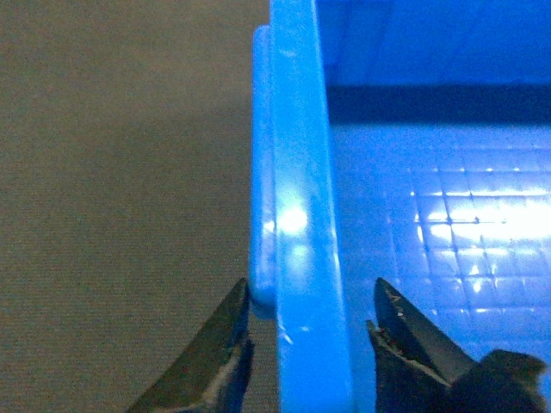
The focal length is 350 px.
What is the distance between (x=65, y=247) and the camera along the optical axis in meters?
0.246

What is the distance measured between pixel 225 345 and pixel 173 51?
337 millimetres

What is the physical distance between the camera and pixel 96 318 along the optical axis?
0.226 meters

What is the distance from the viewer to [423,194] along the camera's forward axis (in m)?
0.260

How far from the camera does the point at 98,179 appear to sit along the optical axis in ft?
0.888

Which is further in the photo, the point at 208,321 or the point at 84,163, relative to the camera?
the point at 84,163

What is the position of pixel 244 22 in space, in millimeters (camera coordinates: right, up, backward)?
(-41, 199, -358)

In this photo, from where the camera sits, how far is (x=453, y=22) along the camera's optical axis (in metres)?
0.243

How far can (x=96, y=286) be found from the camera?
23.5cm

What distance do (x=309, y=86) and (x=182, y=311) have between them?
0.599 ft

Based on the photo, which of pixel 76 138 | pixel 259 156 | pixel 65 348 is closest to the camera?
pixel 259 156

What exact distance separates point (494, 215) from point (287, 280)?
23.5cm

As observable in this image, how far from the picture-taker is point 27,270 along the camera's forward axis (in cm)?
23.8

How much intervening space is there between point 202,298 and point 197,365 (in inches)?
6.66

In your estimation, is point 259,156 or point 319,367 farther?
point 259,156

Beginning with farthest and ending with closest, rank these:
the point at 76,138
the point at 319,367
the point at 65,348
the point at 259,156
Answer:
the point at 76,138 > the point at 65,348 > the point at 259,156 > the point at 319,367

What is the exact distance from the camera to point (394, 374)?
8.3cm

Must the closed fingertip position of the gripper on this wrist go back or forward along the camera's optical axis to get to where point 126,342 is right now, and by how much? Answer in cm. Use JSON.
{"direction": "forward", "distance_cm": 12.0}

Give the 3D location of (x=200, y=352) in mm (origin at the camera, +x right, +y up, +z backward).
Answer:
(-17, -28, -72)

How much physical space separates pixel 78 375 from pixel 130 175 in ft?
0.466

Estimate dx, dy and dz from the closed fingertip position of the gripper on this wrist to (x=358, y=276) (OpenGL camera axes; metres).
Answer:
(0.040, -0.018, -0.131)

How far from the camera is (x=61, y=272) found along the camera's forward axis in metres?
0.238

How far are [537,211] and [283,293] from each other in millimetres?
261

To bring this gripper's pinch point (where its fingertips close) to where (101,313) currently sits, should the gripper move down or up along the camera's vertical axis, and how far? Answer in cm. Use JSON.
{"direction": "down", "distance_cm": 4.1}

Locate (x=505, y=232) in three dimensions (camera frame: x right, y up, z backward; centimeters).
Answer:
(15.8, -1.2, -24.9)

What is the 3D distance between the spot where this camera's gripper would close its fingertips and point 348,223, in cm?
15.3
